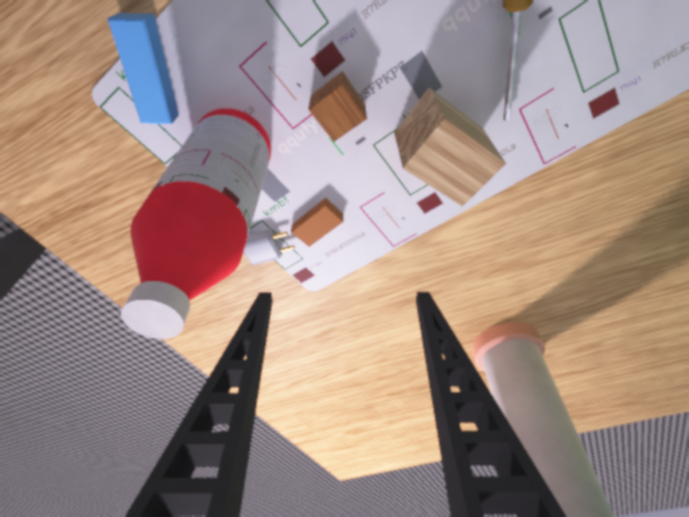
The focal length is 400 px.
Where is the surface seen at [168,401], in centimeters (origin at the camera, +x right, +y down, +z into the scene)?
(-95.6, 78.0, 217.3)

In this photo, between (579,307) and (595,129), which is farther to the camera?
(579,307)

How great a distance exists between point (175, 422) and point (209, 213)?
247.8cm

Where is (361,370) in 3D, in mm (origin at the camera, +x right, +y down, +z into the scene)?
(25, 165, 585)

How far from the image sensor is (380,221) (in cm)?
40.7

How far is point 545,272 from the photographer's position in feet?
1.504

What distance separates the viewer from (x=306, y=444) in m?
0.741

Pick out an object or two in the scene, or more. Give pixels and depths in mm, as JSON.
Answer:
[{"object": "charger", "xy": [264, 247], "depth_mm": 407}, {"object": "block", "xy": [338, 107], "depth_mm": 299}, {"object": "bottle", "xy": [195, 220], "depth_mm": 224}, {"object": "screwdriver", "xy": [513, 49], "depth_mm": 291}]

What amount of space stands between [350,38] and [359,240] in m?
0.192

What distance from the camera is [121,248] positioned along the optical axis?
0.431 metres

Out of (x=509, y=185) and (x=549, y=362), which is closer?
(x=509, y=185)

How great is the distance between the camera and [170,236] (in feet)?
0.713

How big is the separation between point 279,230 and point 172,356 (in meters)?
1.737

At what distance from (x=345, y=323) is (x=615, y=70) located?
373mm

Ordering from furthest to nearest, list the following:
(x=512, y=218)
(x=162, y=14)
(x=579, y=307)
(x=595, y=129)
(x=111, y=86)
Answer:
(x=579, y=307) → (x=512, y=218) → (x=595, y=129) → (x=111, y=86) → (x=162, y=14)

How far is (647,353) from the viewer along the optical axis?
562 millimetres

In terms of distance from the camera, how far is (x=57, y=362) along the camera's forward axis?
193.0 cm

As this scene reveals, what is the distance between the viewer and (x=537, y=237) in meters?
0.425
